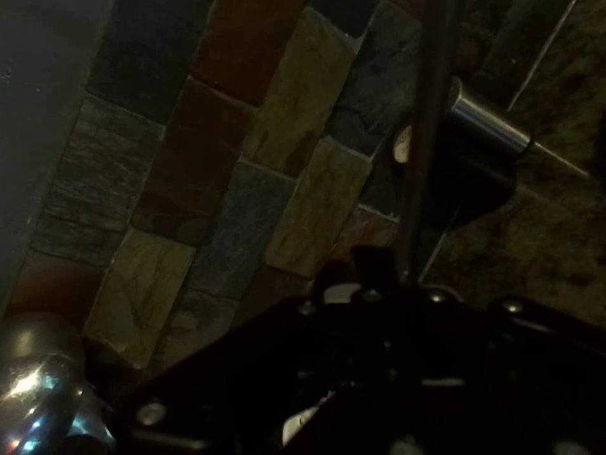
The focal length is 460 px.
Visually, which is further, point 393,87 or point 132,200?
point 393,87

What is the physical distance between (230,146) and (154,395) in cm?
22.4

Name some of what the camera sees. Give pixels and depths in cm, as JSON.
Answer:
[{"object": "tiled wall", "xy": [183, 163], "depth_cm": 28.8}]

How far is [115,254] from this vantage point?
0.963 ft

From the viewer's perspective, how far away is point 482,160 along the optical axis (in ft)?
1.116

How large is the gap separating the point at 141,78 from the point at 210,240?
0.365 ft

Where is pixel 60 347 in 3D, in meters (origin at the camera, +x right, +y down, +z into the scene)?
(-0.134, 0.066, 0.251)

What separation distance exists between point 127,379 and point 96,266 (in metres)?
0.092

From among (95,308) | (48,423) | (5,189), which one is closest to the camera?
(48,423)

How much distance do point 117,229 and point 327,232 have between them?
0.148m

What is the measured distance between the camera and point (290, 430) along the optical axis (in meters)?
0.115

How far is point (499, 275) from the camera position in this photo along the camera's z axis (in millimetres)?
338

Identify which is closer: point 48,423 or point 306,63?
point 48,423

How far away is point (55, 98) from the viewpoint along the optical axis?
254 millimetres

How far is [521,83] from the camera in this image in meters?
0.367

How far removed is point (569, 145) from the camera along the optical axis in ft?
1.062

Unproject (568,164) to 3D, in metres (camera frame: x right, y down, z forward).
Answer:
(0.180, -0.043, 0.321)

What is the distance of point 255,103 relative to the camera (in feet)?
0.958
